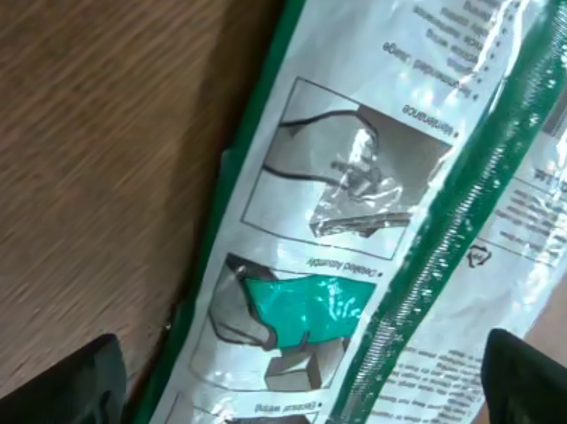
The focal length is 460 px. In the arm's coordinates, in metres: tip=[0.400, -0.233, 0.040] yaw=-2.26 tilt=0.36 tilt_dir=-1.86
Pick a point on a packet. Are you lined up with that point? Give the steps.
Packet: at (478, 66)
Going straight down, the gripper lands at: (266, 288)
Gap right in the image ≈ 0.060 m
Gap up in the image ≈ 0.057 m
Image right, in the arm's axes = (cos(yaw), sin(yaw)) = (cos(-2.26), sin(-2.26)) = (-0.636, -0.772)
Image up, in the arm's axes = (-sin(yaw), cos(yaw)) = (0.772, -0.636)
Move = gap right × image right + gap up × image up = 0.060 × (-0.636, -0.772) + 0.057 × (0.772, -0.636) = (0.006, -0.083) m
New position = tip + move = (0.400, -0.233) + (0.006, -0.083) = (0.406, -0.316) m
Length of the move = √(0.006² + (-0.083)²) = 0.083 m
Lined up (within 0.02 m)? 0.083 ≥ 0.02, so no
